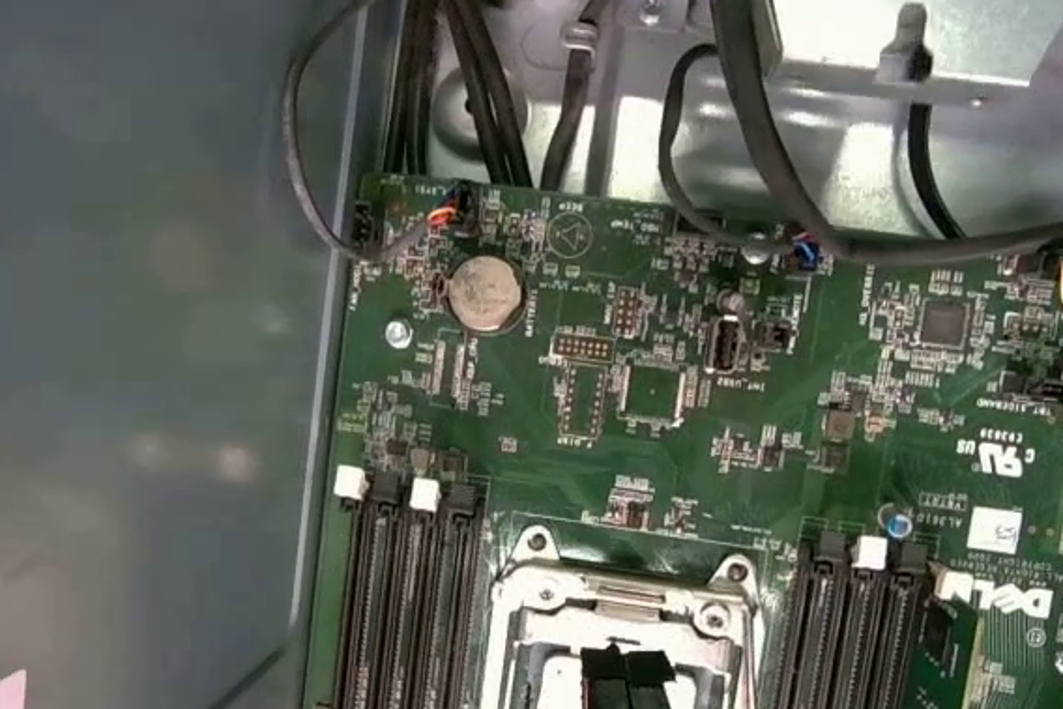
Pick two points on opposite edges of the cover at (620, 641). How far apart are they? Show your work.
Physical size ~ 7.6 cm
Endpoints: (489, 633), (761, 651)
Size in pixels = sqrt((761 - 489)**2 + (651 - 633)**2) = 273 px
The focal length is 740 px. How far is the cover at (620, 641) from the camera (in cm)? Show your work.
Depth = focal length * physical size / size in pixels = 740 * 7.6 / 273 = 20.6 cm
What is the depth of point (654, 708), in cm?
12.3
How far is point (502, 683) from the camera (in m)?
0.21
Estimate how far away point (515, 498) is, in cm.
20.8
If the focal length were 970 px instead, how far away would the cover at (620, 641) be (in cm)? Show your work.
Depth = focal length * physical size / size in pixels = 970 * 7.6 / 273 = 27.0 cm
